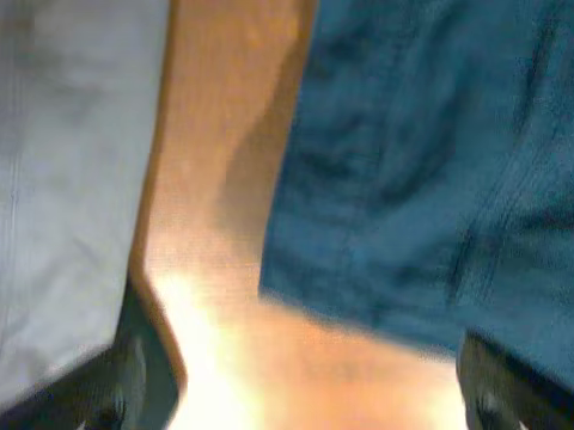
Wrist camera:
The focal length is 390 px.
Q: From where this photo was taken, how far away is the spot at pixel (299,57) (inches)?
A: About 6.9in from the camera.
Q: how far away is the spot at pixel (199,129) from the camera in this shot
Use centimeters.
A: It's roughly 19.4cm from the lens.
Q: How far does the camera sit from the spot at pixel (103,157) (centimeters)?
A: About 18.6cm.
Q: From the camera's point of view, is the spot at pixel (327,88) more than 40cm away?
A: no
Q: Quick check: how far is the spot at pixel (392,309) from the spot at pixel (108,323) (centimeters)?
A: 16.0cm
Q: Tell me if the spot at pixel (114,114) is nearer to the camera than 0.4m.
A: yes
